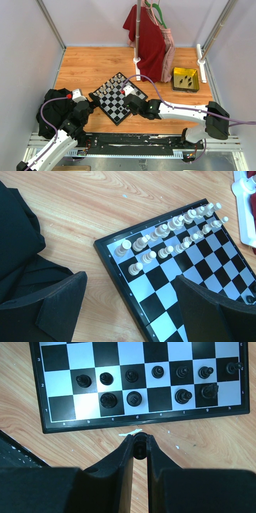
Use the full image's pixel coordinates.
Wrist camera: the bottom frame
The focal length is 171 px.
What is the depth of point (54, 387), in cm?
21.2
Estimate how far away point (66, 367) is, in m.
0.210
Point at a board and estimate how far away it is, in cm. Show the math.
Position in the image: (159, 398)
Endpoints: (35, 378), (248, 370)
Size in pixels = √((248 - 35)² + (378 - 370)²) = 213 px
Actual size ≈ 27.5 cm
Depth = focal length × actual size / size in pixels = 171 × 27.5 / 213 = 22.1 cm
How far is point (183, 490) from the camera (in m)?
0.031
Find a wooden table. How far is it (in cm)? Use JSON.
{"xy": [227, 453], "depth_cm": 25.3}
